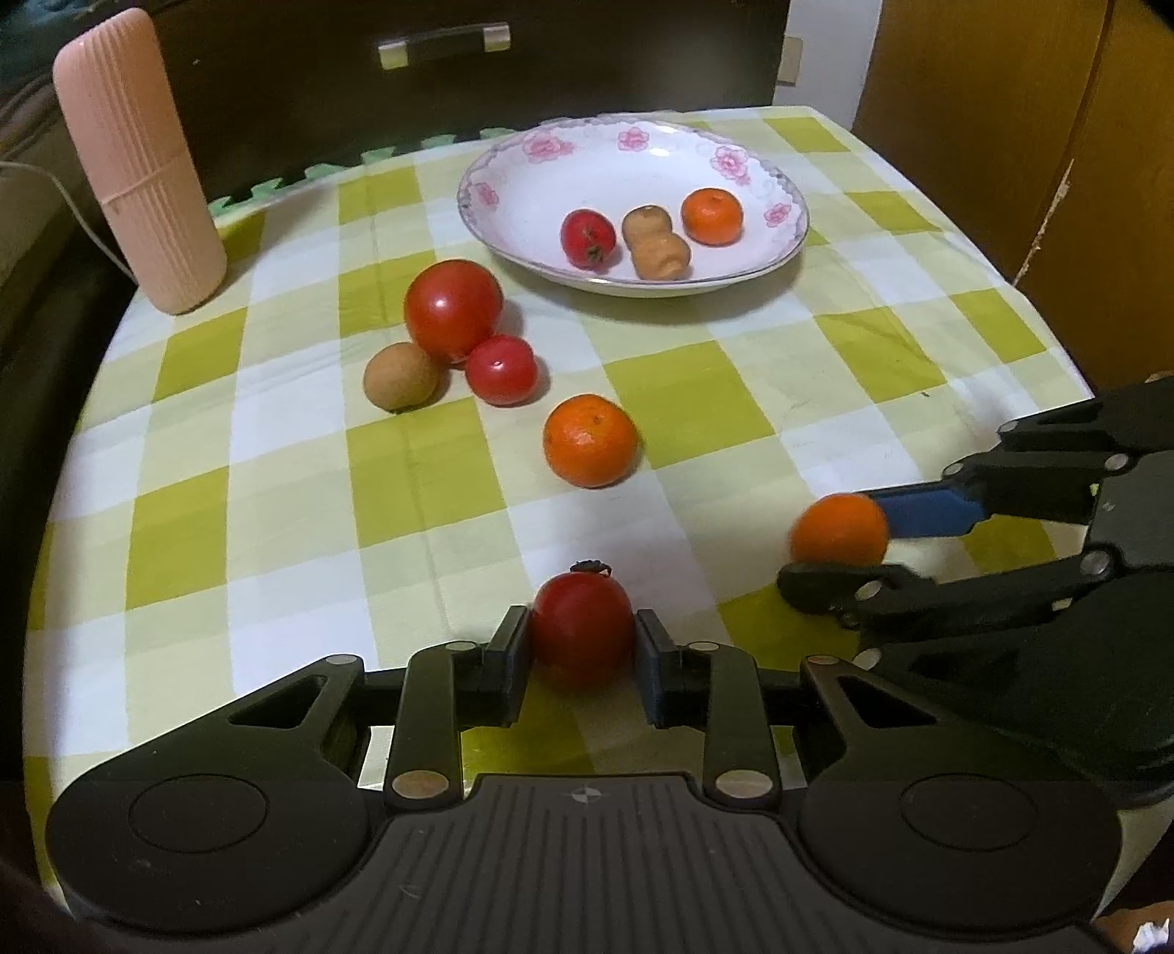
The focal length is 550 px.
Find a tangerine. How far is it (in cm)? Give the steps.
Pixel: (588, 435)
Opposite edges: (543, 441), (639, 441)
Size in the image = 639 - 543 = 96 px
True size ≈ 3.4 cm
Distance from the camera = focal length × true size / size in the image = 550 × 3.4 / 96 = 19.5 cm
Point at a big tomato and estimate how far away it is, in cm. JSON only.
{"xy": [454, 299], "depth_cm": 20.1}
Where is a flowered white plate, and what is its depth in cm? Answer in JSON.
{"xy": [605, 164], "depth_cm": 30.0}
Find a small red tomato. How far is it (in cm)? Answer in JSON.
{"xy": [588, 236], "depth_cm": 23.4}
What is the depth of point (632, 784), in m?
0.062
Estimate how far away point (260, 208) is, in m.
0.305
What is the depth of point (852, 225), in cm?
29.6
